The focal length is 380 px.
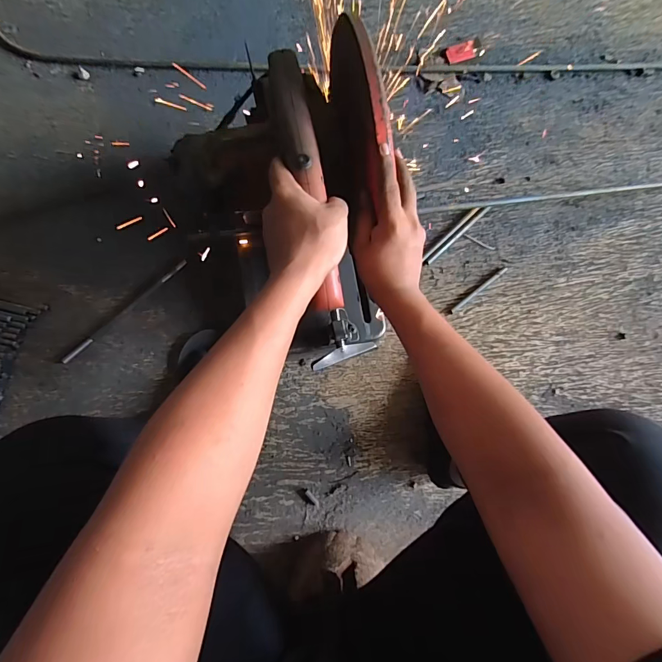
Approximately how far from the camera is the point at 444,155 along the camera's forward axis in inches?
32.93

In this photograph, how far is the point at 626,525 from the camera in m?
0.230

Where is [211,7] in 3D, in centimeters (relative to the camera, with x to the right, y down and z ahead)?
(-27.6, -74.8, 87.3)

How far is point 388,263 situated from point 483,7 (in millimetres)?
914

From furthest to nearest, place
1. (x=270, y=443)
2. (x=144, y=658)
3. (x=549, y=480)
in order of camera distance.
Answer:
(x=270, y=443) → (x=549, y=480) → (x=144, y=658)

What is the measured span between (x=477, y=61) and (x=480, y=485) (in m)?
0.965

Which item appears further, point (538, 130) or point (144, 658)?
point (538, 130)

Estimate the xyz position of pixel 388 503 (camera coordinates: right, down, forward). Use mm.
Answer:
(110, 328, 720)

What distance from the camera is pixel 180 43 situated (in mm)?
855

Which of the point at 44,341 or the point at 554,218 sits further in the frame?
the point at 554,218

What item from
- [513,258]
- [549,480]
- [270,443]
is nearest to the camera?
[549,480]

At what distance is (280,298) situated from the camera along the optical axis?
0.292 metres

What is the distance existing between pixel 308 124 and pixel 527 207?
0.622 metres

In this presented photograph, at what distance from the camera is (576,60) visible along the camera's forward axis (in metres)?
0.895

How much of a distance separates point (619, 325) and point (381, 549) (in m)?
0.657

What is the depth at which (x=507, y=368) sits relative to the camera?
76.9cm

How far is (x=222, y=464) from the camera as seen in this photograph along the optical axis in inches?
8.57

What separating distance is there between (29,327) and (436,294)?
31.78 inches

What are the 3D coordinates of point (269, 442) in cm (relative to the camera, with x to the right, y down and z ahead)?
(-11.9, 21.5, 72.9)

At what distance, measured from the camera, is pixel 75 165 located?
786 mm

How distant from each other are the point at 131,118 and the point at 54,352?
0.521 m

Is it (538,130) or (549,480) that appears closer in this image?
(549,480)

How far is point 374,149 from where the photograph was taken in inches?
15.03
